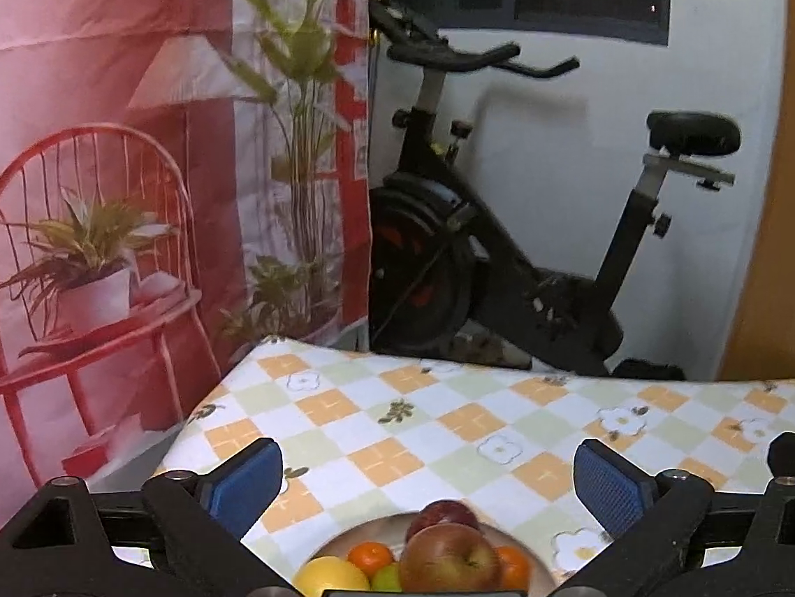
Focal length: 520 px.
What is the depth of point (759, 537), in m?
0.07
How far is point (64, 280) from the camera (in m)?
0.68
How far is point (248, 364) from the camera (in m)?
0.64
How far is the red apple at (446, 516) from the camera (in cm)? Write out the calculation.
Physical size ≈ 4.6 cm
Edge pixels: (410, 524), (472, 511)
Size in the image = √((472 - 410)² + (524 - 511)²) = 63 px
Depth = focal length · physical size / size in the image = 520 · 4.6 / 63 = 38.0 cm
